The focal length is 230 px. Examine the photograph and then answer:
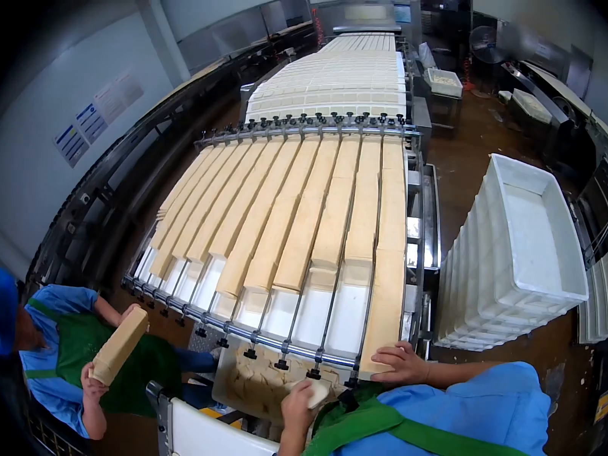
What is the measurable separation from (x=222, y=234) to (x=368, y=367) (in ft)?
2.090

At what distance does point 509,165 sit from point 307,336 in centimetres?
104.6

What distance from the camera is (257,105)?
5.084ft

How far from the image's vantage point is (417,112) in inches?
50.00

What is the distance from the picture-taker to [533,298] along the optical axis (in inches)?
17.25

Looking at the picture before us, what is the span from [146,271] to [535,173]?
1.872 metres

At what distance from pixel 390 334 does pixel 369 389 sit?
16.3 cm

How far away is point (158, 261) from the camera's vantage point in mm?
829

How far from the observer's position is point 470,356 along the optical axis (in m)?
1.228

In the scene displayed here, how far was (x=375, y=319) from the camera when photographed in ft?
1.635

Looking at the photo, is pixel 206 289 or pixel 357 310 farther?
pixel 206 289

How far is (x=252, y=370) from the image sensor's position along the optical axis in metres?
0.998

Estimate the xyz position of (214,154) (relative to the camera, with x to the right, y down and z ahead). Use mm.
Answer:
(-483, -397, 1148)

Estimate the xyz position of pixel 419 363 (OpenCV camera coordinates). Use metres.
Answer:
(0.237, 0.284, 0.383)

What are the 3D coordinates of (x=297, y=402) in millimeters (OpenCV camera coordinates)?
(-21, 349, 373)

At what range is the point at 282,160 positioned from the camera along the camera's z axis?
3.085 ft

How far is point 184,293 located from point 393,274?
2.341ft

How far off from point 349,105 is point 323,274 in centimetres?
113.1

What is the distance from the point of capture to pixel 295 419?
0.359m
